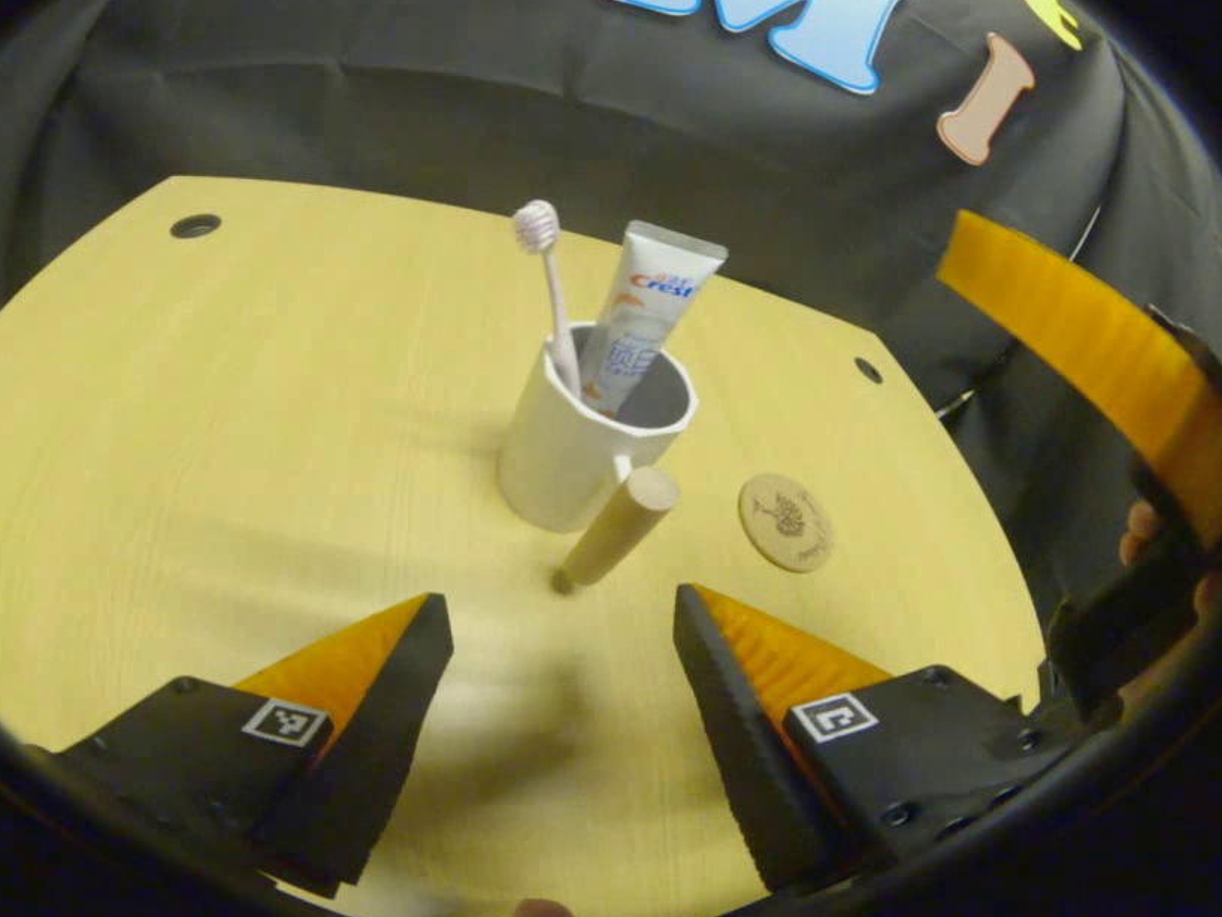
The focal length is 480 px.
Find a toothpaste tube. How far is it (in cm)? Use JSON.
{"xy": [665, 265], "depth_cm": 19.5}
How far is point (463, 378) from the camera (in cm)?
34.4
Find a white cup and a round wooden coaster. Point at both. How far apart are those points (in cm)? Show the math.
White cup: pixel (572, 451), depth ≈ 22.6 cm
Round wooden coaster: pixel (785, 518), depth ≈ 34.5 cm
Gap across the image ≈ 19.1 cm
Depth gap = 34.5 - 22.6 = 11.9 cm
Distance = √(gap across the image² + depth gap²) = √(19.1² + 11.9²) = 22.5 cm
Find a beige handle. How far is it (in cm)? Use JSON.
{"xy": [646, 493], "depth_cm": 18.7}
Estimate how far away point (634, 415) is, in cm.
28.2
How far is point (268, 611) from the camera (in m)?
0.18
